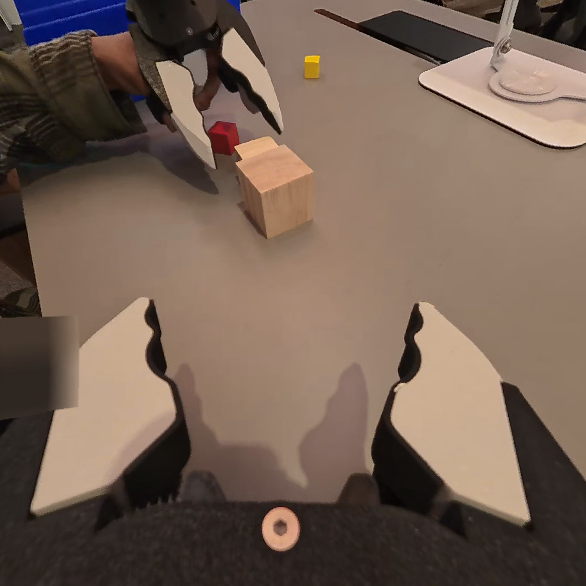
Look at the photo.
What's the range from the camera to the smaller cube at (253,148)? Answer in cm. Approximately 31.5 centimetres
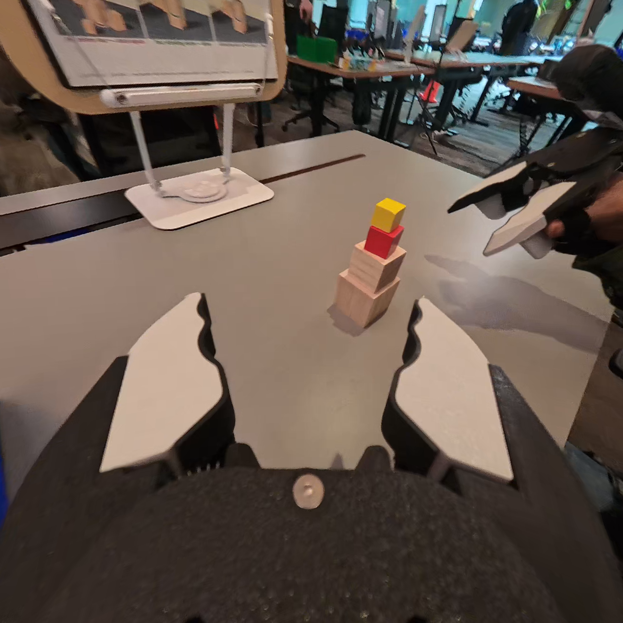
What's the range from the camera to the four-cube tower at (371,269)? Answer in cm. Approximately 26.2 centimetres
